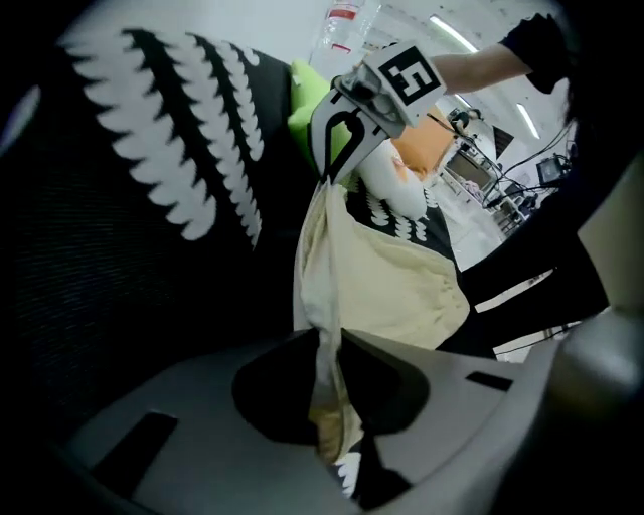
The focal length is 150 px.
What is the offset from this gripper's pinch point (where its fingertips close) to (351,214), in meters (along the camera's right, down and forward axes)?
(0.053, -0.150, 0.218)

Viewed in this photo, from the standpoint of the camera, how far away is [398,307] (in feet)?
0.656

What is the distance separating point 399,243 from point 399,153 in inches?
18.15

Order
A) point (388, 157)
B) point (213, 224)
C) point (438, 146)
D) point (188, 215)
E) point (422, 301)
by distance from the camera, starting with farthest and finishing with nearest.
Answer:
1. point (438, 146)
2. point (388, 157)
3. point (422, 301)
4. point (213, 224)
5. point (188, 215)

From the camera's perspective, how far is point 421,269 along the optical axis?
0.814 feet

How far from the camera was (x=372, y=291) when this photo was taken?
20.0 centimetres

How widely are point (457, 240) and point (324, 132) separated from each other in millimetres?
1521

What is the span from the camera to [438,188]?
1.252m

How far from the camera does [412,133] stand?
437 millimetres

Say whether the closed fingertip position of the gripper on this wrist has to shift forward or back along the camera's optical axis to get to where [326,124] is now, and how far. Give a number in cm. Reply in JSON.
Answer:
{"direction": "forward", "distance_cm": 3.6}

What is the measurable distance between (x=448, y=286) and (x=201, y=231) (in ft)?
1.190

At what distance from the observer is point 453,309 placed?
0.209 meters

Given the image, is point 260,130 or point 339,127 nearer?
point 260,130

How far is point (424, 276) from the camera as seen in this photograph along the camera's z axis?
0.796 feet

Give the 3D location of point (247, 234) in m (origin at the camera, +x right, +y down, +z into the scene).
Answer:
(-0.101, -0.030, 0.185)

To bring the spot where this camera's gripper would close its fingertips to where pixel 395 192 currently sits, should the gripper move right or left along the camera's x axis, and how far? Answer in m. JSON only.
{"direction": "right", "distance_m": 0.171}

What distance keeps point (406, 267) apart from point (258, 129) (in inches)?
12.38

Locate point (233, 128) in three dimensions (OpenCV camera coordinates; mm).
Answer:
(-93, -134, 115)

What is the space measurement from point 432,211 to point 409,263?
356 millimetres

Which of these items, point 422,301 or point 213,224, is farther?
point 422,301

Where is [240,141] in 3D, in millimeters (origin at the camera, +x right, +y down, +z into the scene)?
(-92, -130, 132)

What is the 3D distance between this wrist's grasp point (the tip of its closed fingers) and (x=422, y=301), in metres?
0.184

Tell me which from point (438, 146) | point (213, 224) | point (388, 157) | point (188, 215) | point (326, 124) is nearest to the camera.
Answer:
point (188, 215)

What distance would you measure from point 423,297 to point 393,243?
108 millimetres

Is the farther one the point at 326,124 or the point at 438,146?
the point at 438,146

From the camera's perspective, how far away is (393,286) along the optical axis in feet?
0.717

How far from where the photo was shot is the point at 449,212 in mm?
1068
